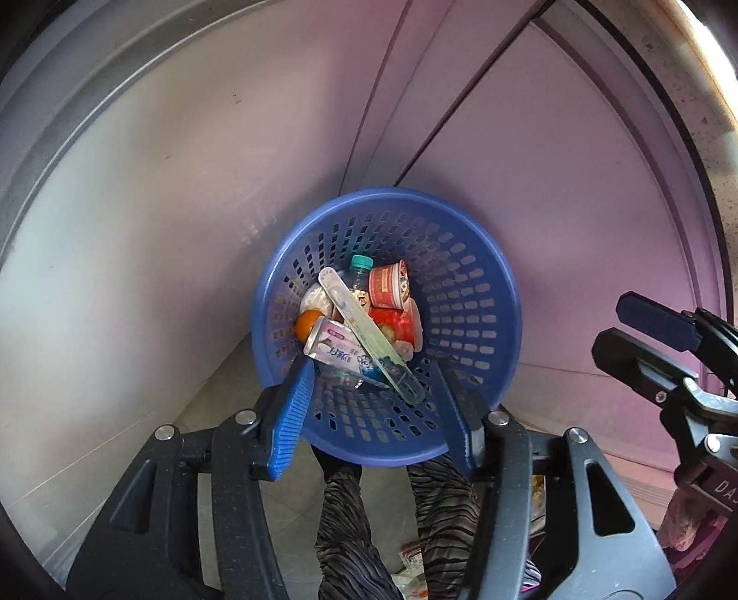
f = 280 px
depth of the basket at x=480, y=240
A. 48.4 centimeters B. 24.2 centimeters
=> B
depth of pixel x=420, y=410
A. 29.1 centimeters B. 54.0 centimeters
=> A
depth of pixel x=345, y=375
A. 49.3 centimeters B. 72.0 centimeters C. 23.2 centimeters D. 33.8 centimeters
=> D
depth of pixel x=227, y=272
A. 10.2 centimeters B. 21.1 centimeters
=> B
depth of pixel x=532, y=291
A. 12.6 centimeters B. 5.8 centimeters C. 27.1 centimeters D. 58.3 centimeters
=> C
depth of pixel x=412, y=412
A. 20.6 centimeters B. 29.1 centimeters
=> B
